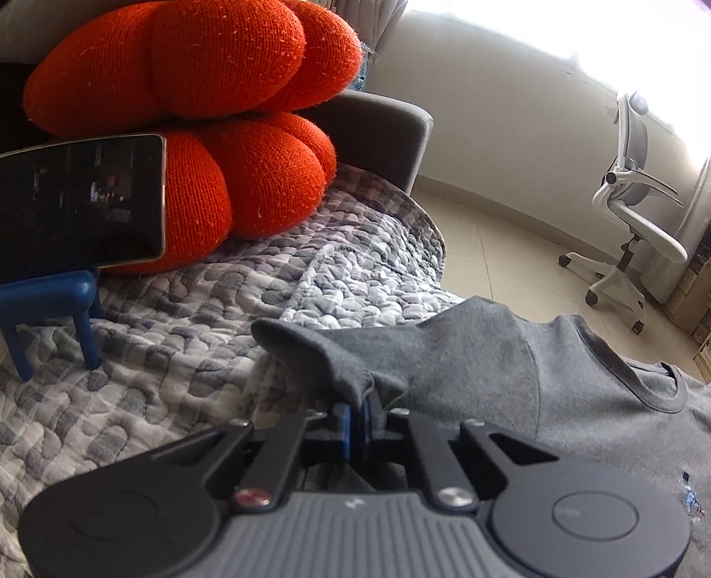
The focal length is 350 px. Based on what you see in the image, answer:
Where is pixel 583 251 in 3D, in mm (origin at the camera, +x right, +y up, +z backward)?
(1430, 267, -1833)

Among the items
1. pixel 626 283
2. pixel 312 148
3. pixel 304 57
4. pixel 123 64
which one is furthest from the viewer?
pixel 626 283

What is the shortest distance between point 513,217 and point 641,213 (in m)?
0.842

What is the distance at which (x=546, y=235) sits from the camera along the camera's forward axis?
6.121 ft

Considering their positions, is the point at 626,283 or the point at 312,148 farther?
the point at 626,283

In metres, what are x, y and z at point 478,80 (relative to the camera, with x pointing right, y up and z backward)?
(0.663, 1.148, -1.550)

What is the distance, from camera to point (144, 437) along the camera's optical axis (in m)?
0.137

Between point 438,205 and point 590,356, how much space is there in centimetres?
164.2

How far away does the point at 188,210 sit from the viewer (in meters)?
0.212

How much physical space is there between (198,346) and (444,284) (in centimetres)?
102.2

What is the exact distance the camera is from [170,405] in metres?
0.155

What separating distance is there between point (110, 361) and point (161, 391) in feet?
0.145

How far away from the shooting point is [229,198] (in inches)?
9.87

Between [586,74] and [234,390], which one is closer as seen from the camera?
[234,390]

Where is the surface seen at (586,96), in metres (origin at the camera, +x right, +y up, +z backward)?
(1.294, 1.121, -1.404)

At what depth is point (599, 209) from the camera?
123.4 cm

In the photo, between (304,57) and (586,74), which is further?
(586,74)

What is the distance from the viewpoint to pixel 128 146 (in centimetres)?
15.6

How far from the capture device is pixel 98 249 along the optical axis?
0.153m

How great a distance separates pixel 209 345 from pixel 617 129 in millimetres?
2253

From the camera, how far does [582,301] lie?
131.4cm

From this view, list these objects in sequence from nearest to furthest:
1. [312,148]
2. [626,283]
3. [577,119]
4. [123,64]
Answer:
[123,64] < [312,148] < [626,283] < [577,119]

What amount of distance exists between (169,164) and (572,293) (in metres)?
1.610
